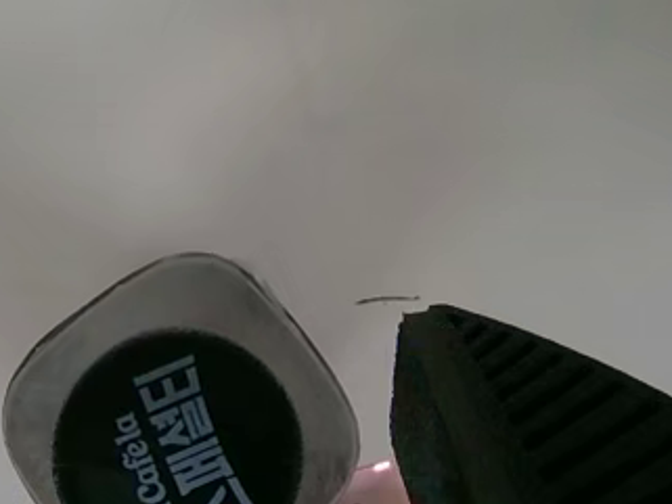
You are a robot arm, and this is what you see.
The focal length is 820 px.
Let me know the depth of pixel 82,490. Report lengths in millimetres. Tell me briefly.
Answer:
The depth is 117 mm.
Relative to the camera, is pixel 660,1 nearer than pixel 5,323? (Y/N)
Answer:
N
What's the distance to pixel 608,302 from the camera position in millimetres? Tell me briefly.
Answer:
Depth: 313 mm.
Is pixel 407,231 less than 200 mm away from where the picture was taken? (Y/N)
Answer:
N
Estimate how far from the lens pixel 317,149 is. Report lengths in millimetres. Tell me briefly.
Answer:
The depth is 301 mm.
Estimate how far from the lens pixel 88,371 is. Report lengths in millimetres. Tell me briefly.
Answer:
Around 120 mm.
